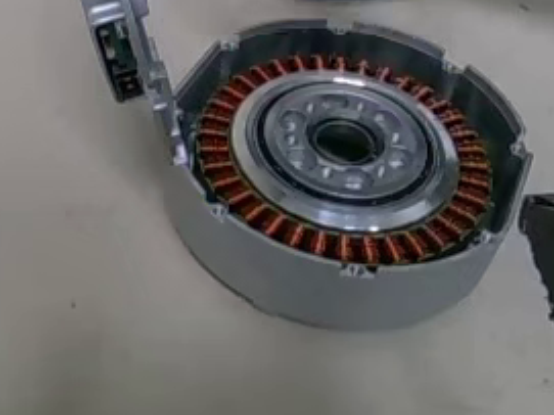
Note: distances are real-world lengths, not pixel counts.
The straight-line distance between the point at 481,121 and the point at 383,160 is 33 millimetres.
The depth of the point at 150,221 is 207 millimetres.
Along the camera's viewing axis, the point at 446,413 is 186 millimetres out.
In camera coordinates, the point at 289,182 has a depth of 191 millimetres.
